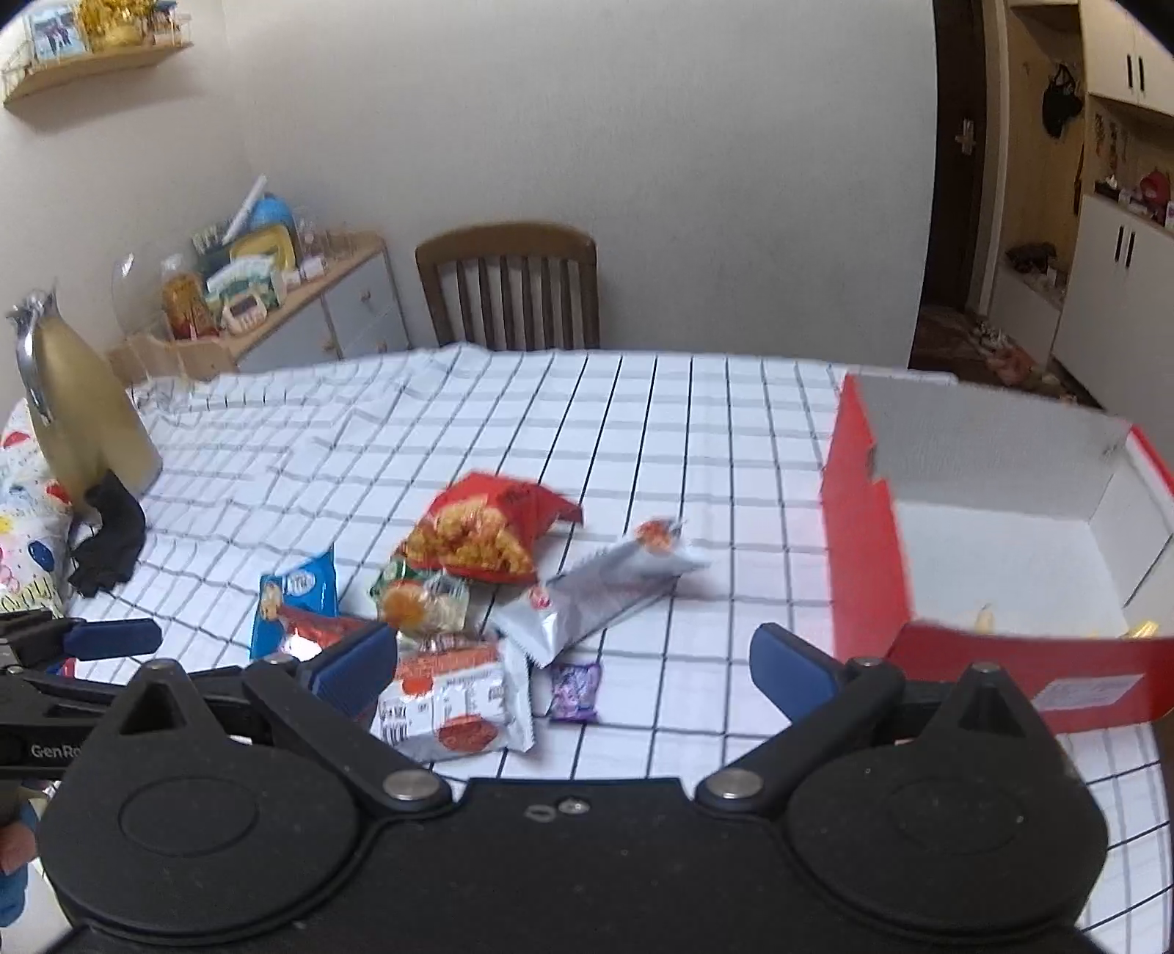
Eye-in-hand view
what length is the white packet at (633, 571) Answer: That's around 113 millimeters.
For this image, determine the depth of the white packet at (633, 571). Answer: Close to 316 millimeters.
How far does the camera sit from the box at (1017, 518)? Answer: 342 millimeters from the camera.
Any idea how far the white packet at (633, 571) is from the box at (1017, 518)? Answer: I'd say 333 millimeters.
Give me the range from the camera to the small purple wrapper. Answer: The camera is 293 millimeters from the small purple wrapper.
